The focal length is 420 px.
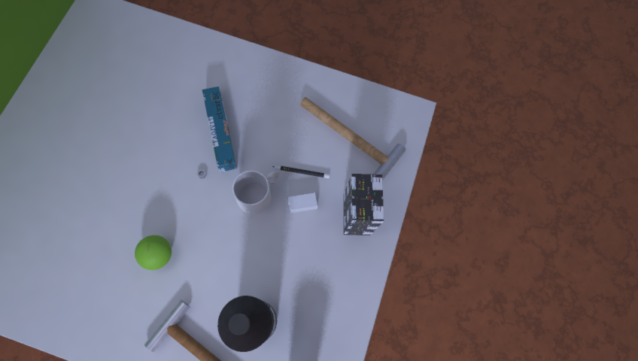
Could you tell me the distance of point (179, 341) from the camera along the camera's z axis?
87.4 cm

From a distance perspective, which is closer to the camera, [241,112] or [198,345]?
[198,345]

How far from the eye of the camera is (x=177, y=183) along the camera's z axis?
999 mm

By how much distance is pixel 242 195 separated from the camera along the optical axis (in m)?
0.99

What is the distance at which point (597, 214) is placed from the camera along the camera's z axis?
191.1 cm

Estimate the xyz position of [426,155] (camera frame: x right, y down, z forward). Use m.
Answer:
(0.498, -0.116, 1.953)

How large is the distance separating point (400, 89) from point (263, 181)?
1.28 m

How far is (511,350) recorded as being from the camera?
1713 millimetres

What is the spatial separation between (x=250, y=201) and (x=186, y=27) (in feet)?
1.70

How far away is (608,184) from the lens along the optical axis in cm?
195.9

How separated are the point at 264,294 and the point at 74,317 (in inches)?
15.79

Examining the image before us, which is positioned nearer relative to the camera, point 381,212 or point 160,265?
point 381,212

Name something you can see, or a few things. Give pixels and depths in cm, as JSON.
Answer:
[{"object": "mug", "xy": [253, 191], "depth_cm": 99.9}, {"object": "box", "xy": [363, 204], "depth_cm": 84.3}, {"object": "pen", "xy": [302, 171], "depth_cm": 101.4}, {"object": "hammer", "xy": [356, 139], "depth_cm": 103.1}]

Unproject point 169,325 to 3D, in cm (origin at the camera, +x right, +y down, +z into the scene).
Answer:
(-31.0, 30.1, 88.0)

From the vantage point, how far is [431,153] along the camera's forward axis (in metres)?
1.96

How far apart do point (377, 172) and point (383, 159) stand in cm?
3.8

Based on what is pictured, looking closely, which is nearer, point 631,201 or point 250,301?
point 250,301

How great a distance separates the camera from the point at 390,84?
80.94 inches
